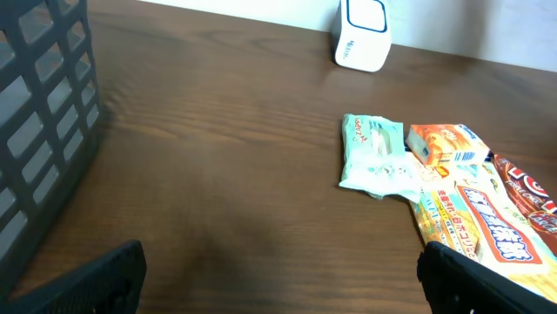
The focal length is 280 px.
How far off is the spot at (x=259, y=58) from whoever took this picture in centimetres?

45 cm

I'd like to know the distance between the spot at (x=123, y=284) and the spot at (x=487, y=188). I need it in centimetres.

35 cm

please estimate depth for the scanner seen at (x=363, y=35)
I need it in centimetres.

45 cm

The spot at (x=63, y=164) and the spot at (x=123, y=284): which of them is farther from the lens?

the spot at (x=63, y=164)

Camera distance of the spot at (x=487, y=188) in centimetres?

30 cm

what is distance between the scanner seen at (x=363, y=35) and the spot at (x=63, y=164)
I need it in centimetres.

43 cm

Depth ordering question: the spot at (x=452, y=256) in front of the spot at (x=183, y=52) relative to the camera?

yep

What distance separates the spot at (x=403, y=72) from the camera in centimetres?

53 cm

